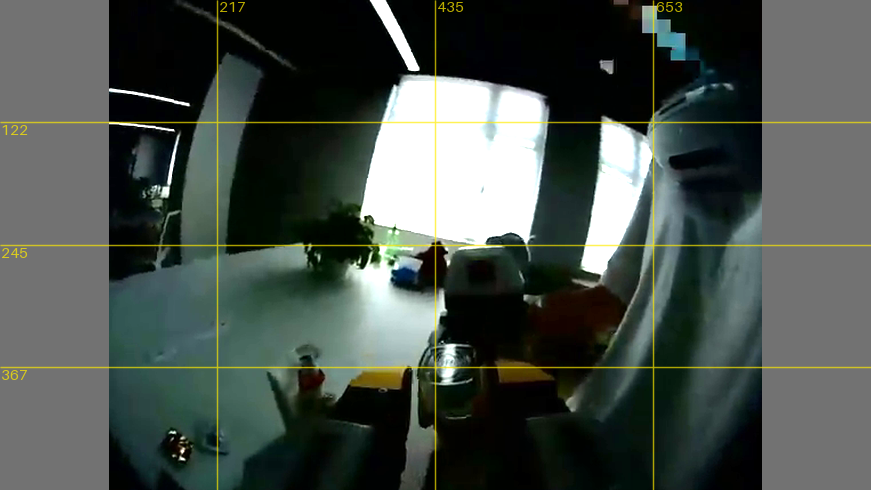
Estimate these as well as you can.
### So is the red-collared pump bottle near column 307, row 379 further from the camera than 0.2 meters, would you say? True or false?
True

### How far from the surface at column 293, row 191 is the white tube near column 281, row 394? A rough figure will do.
Estimated: 3.0 meters.

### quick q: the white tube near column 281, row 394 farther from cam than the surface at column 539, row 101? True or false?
False

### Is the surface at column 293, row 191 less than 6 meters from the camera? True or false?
True

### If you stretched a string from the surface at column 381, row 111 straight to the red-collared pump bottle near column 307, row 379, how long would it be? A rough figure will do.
About 2.7 meters.

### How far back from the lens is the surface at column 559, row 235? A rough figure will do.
Roughly 2.3 meters.

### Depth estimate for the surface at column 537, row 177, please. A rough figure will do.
About 2.3 meters.

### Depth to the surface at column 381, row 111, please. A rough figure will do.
2.4 meters.

